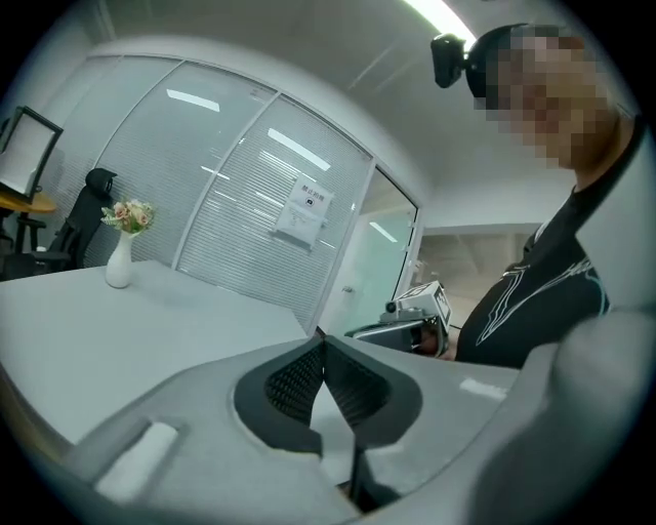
- Depth-wise, how much farther is point [310, 327] than point [246, 178], in meters? Digits only.
= 0.29
- Q: distance between point [385, 185] and point [310, 327], in meters? Digits only.
= 1.77
- please estimate depth for point [385, 185]
Use meters. Digits only.
= 1.69
- what's the real distance point [246, 178] to point [223, 264]
Use meters. Digits only.
= 0.62
